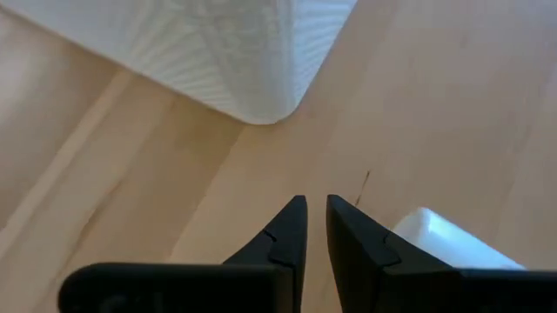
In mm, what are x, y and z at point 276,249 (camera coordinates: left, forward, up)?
(1, 63, -20)

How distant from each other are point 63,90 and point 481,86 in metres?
0.246

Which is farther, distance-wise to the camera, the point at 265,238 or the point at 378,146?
the point at 378,146

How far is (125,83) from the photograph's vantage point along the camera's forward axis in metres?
0.168

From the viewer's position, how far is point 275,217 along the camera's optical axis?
8.2 centimetres

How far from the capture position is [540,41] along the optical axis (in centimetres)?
16.3

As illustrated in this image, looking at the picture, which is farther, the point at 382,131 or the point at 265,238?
the point at 382,131

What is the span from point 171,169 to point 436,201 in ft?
0.453

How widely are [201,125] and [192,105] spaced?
14 millimetres

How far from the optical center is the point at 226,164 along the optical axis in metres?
0.150

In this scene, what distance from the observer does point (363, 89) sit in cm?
15.9

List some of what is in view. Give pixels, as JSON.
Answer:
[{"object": "white pill bottle", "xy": [439, 236]}]

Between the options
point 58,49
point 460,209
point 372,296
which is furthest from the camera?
point 58,49

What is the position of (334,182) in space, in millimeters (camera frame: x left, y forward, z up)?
(-28, 145, -12)

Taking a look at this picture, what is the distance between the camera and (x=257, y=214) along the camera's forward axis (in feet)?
0.466

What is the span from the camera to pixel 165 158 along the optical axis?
0.501 feet

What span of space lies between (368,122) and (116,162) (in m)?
0.140

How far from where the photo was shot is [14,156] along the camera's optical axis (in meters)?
0.160
